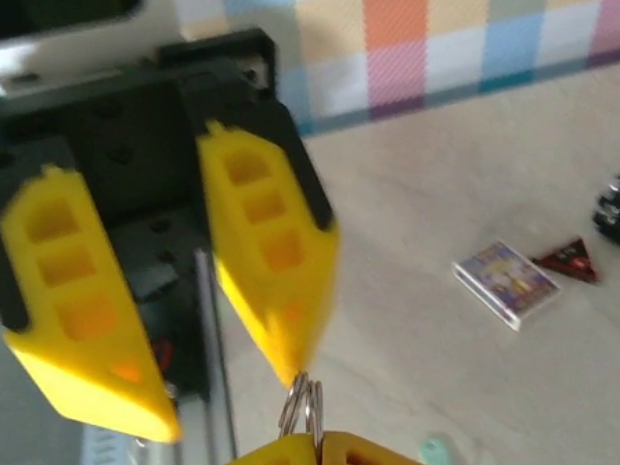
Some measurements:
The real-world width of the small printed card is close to 0.079 m.
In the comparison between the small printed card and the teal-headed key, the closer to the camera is the teal-headed key.
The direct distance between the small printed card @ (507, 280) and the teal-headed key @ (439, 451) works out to 0.180 m.
